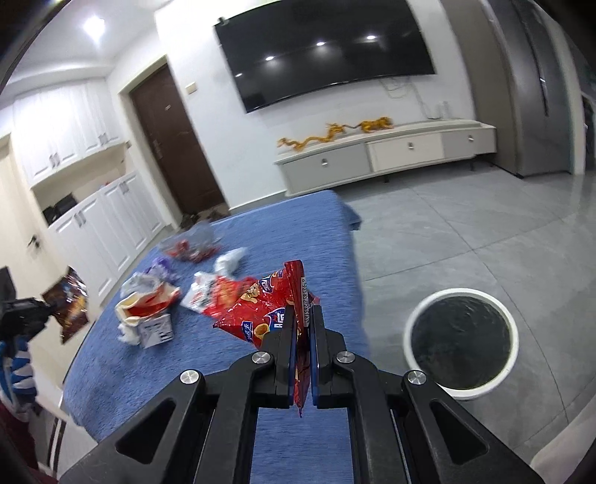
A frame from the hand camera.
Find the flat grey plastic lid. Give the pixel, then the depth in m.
This photo doesn't show any flat grey plastic lid.
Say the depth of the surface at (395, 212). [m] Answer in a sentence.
The camera is 1.26 meters from the surface at (395, 212).
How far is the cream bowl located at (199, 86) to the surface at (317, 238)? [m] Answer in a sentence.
I'd need a view that shows the cream bowl, and this one doesn't.
